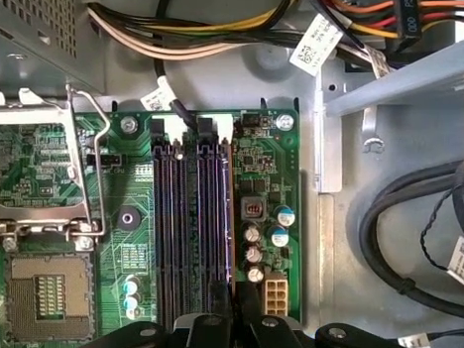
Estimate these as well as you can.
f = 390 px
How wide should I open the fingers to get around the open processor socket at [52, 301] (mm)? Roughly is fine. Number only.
40

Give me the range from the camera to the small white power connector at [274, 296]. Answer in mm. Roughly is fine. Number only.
172

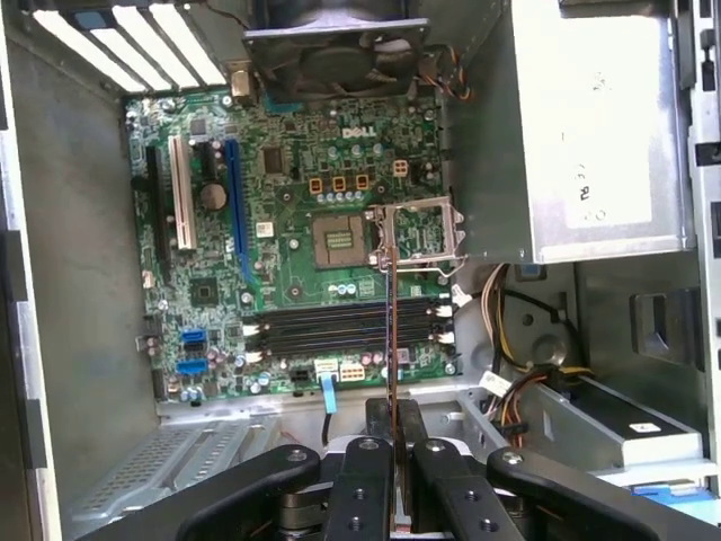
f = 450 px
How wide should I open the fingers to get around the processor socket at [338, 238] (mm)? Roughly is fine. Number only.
40

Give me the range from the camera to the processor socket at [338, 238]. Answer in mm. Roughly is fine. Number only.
352

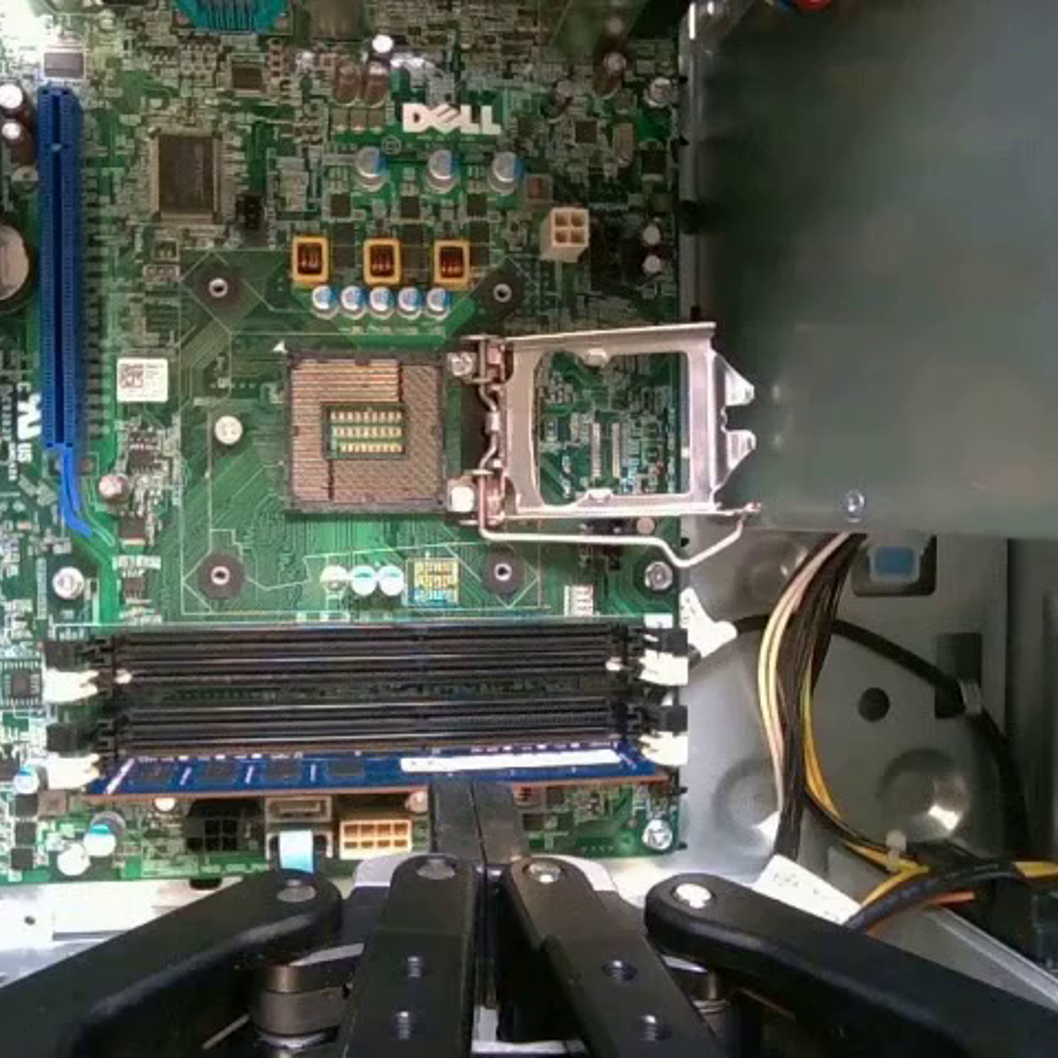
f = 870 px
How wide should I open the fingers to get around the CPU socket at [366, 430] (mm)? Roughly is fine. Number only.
40

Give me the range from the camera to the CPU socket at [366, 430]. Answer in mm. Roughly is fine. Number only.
229

